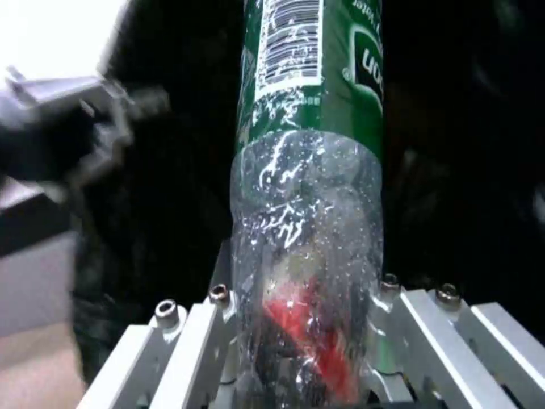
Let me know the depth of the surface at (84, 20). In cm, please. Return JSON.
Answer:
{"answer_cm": 41.3}
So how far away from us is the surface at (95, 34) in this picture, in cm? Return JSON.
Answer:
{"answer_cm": 41.9}
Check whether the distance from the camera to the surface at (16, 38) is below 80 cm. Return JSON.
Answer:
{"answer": true}
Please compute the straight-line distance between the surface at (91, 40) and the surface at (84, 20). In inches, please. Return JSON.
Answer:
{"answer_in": 0.8}
